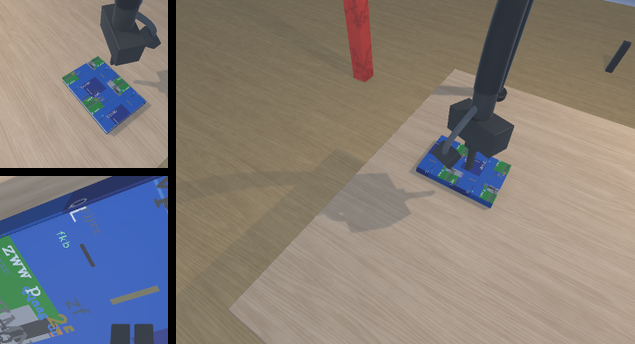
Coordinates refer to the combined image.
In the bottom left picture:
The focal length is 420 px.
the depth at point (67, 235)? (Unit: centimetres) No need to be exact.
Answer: Around 16 cm
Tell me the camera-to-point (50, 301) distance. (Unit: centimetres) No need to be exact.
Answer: Around 18 cm
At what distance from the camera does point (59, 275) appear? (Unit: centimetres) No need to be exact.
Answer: Around 17 cm
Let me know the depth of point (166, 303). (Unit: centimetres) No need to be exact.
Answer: Around 17 cm
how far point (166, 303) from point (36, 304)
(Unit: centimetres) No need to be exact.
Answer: Around 6 cm
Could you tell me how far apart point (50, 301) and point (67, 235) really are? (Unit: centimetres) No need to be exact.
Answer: Around 3 cm
